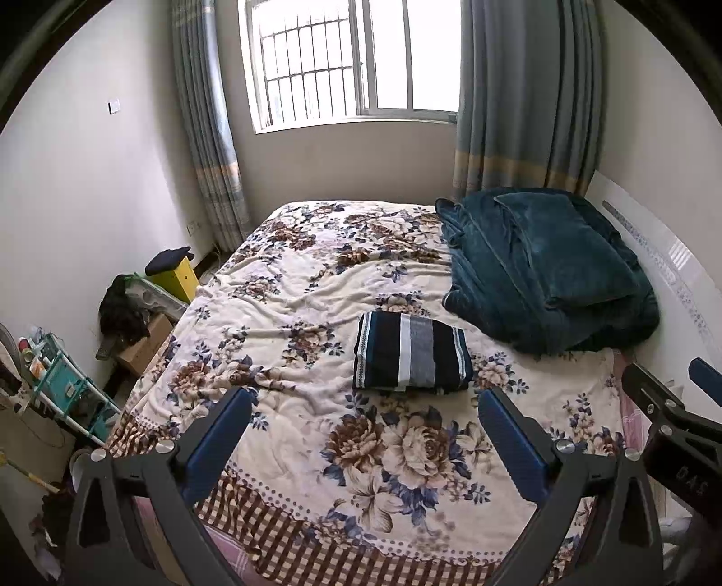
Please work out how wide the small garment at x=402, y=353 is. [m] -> 0.316 meters
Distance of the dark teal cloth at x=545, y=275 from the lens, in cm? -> 73.4 centimeters
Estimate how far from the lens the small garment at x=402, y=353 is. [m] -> 0.726 meters
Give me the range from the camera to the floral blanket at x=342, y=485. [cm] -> 51.6 centimeters
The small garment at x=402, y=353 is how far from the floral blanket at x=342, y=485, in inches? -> 14.6 inches
